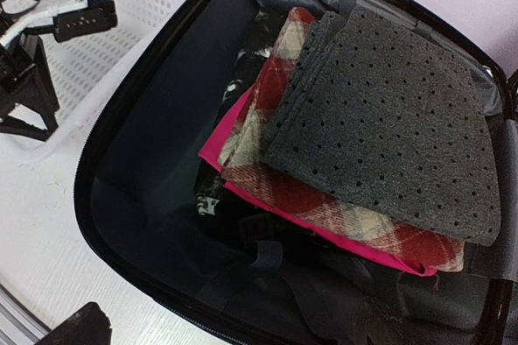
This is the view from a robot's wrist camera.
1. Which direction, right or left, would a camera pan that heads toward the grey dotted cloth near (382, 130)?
Right
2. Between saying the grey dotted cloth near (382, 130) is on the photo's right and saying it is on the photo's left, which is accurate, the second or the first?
The first
